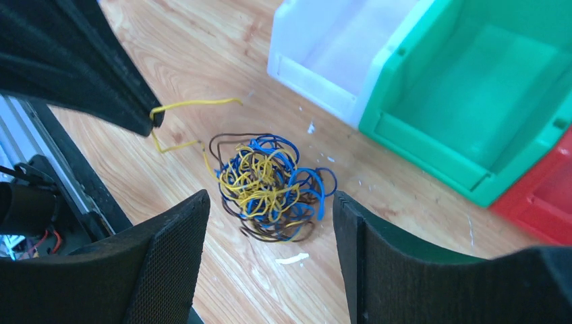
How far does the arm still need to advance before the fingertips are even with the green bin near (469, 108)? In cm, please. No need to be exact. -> 13 centimeters.
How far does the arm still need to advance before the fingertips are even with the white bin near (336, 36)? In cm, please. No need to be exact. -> 25 centimeters.
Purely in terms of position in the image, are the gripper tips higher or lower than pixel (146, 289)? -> Higher.
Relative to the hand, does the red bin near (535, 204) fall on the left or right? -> Right.
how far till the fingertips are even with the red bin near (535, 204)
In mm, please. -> 24 millimeters.
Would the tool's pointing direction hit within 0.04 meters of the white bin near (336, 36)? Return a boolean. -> False
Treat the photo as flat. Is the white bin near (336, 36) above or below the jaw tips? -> Above.
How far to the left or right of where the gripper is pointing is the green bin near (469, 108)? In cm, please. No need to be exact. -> Right 18 centimeters.
